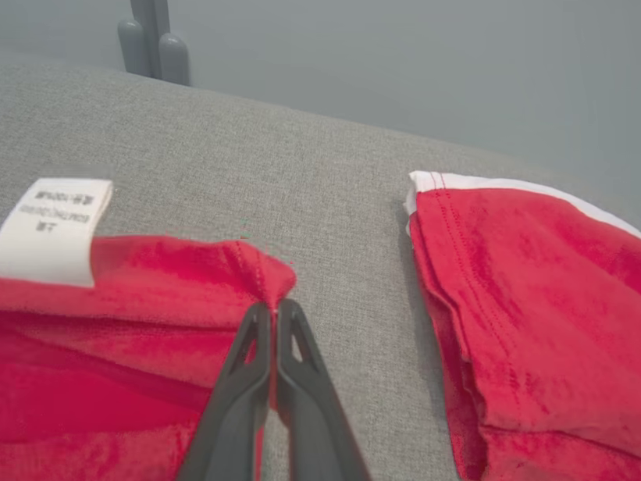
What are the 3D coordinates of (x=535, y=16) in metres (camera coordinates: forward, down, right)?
(0.461, -0.238, 0.227)

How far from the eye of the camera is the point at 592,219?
0.714ft

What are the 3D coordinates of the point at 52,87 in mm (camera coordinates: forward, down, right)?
(249, -106, -183)

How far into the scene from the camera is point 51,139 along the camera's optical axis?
21.3cm

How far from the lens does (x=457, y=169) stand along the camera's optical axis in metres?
0.294

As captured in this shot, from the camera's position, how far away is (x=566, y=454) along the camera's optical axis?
0.494 feet

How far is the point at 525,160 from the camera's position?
1.975ft

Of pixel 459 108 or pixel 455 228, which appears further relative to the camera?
pixel 459 108

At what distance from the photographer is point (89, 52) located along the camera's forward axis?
55.9 cm

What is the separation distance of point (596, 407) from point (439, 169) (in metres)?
0.181

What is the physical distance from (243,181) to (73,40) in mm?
523

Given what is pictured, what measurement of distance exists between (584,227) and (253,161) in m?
0.180

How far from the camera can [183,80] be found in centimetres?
56.0

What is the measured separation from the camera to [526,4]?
1.486 feet

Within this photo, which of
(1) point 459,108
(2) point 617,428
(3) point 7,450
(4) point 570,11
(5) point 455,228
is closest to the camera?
(3) point 7,450

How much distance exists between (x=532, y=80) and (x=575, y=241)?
387mm

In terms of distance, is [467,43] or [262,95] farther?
[262,95]

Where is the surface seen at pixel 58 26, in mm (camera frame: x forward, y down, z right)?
(534, -314, -380)

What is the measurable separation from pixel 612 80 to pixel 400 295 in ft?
1.537

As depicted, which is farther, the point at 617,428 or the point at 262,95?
the point at 262,95

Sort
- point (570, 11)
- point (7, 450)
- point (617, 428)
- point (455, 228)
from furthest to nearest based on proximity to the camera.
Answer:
point (570, 11) → point (455, 228) → point (617, 428) → point (7, 450)

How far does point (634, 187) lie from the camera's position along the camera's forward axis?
0.608m

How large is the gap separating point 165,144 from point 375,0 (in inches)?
13.82
